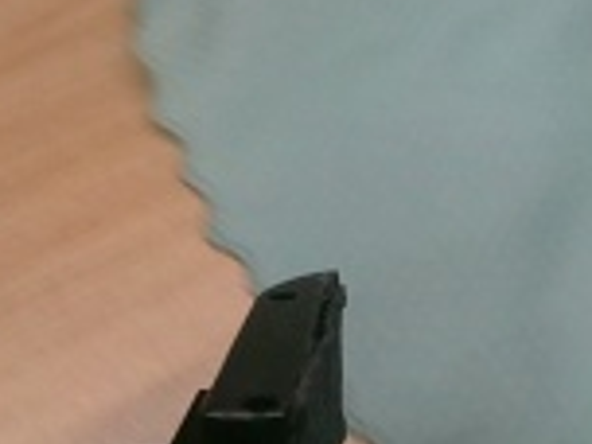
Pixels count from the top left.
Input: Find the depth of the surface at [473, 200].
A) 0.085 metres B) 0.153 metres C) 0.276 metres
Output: B)
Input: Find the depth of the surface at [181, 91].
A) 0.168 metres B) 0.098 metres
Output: A)
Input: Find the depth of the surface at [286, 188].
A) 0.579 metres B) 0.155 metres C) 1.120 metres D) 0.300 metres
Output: B)
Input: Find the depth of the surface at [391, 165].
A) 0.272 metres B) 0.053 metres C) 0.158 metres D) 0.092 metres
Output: C)
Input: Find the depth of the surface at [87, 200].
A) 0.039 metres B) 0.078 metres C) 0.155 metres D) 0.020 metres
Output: C)
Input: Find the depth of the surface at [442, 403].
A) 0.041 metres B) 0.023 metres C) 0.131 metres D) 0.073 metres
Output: C)
